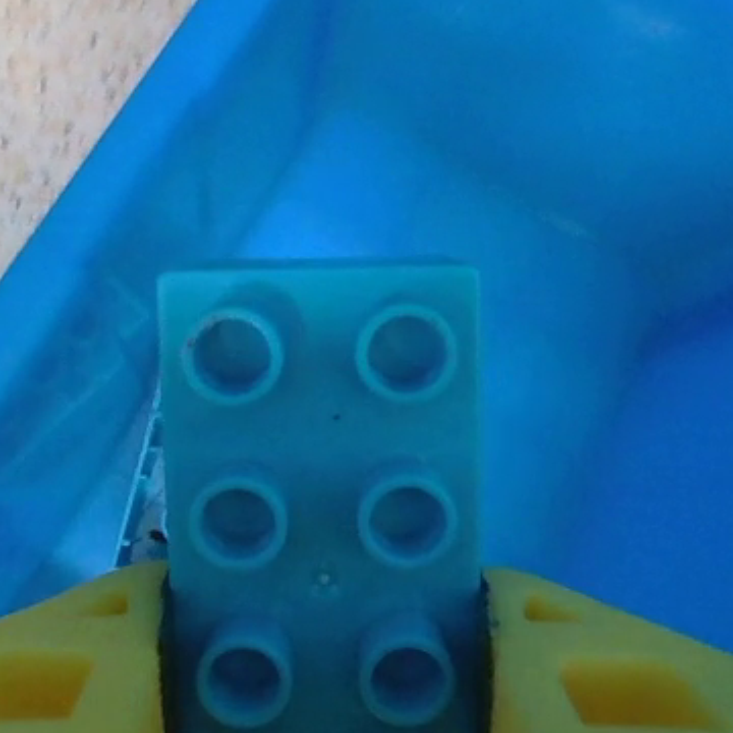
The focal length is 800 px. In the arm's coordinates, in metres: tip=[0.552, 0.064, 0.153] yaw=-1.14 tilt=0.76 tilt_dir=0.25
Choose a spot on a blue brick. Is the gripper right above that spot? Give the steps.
Blue brick: at (318, 424)
Where the gripper would land: (328, 611)
Offset right in the picture ≈ -0.005 m
Offset up in the picture ≈ 0.019 m
Picture right, in the arm's axes = (cos(yaw), sin(yaw)) = (cos(-1.14), sin(-1.14)) = (0.418, -0.909)
Picture up, in the arm's axes = (-sin(yaw), cos(yaw)) = (0.909, 0.418)
Move = offset right × picture right + offset up × picture up = -0.005 × (0.418, -0.909) + 0.019 × (0.909, 0.418) = (0.015, 0.012) m
New position = tip + move = (0.552, 0.064) + (0.015, 0.012) = (0.567, 0.076) m
Length of the move = √(0.015² + 0.012²) = 0.019 m
Lined up (within 0.02 m)? 0.019 < 0.02, so yes
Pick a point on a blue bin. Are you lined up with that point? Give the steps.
Blue bin: at (725, 139)
Where the gripper would land: (328, 611)
Offset right in the picture ≈ 0.105 m
Offset up in the picture ≈ 0.100 m
Picture right, in the arm's axes = (cos(yaw), sin(yaw)) = (cos(-1.14), sin(-1.14)) = (0.418, -0.909)
Picture up, in the arm's axes = (-sin(yaw), cos(yaw)) = (0.909, 0.418)
Move = offset right × picture right + offset up × picture up = 0.105 × (0.418, -0.909) + 0.100 × (0.909, 0.418) = (0.135, -0.054) m
New position = tip + move = (0.552, 0.064) + (0.135, -0.054) = (0.687, 0.010) m
Length of the move = √(0.135² + (-0.054)²) = 0.145 m
Lined up (within 0.02 m)? 0.145 ≥ 0.02, so no
